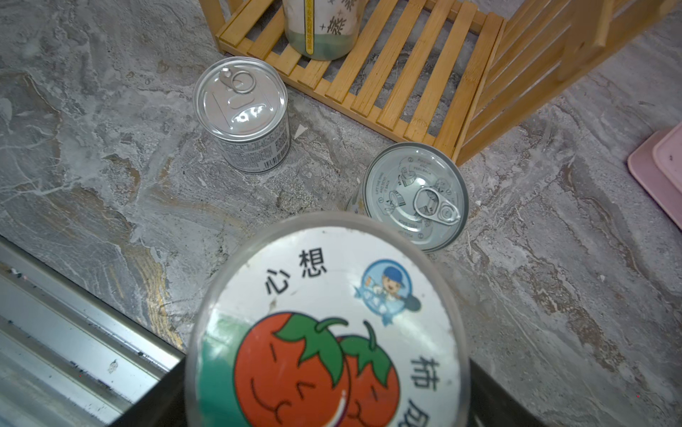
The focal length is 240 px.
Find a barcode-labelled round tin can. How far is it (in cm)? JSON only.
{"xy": [240, 91], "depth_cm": 20.2}
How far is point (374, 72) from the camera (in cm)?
26.3
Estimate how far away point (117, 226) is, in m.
0.224
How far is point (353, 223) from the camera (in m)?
0.082
